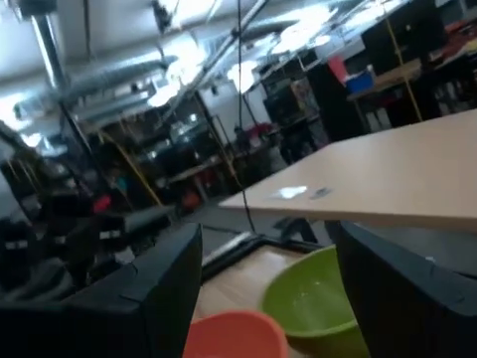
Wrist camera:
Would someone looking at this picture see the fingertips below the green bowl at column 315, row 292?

No.

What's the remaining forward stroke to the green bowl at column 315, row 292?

284 millimetres along the approach axis.

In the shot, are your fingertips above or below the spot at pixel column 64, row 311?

In the shot, the fingertips are above the spot at pixel column 64, row 311.

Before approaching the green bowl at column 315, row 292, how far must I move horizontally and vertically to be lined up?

Move 102 millimetres to the right and 259 millimetres down to align with the green bowl at column 315, row 292.

